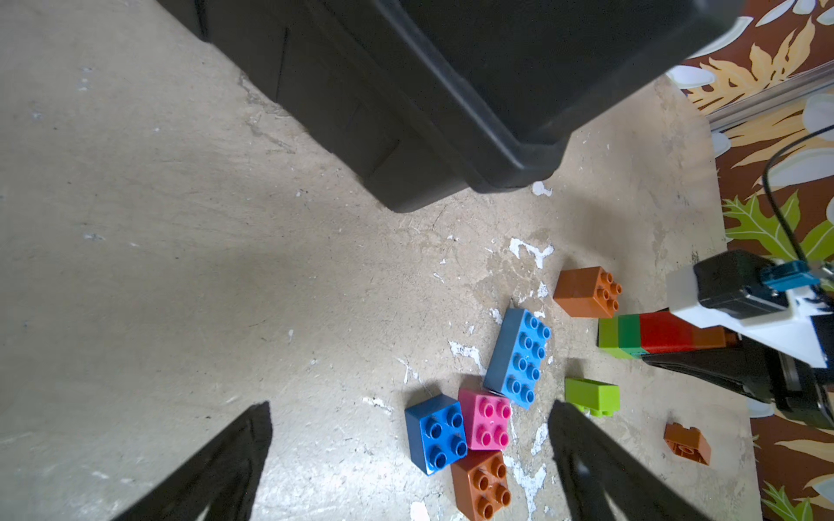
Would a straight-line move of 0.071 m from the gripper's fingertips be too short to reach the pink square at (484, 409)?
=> yep
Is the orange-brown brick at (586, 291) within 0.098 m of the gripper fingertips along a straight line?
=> nope
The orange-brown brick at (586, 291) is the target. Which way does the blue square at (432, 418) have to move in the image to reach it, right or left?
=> right
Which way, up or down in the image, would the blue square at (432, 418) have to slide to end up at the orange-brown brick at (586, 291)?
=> up
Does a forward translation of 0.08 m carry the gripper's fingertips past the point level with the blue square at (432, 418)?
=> yep
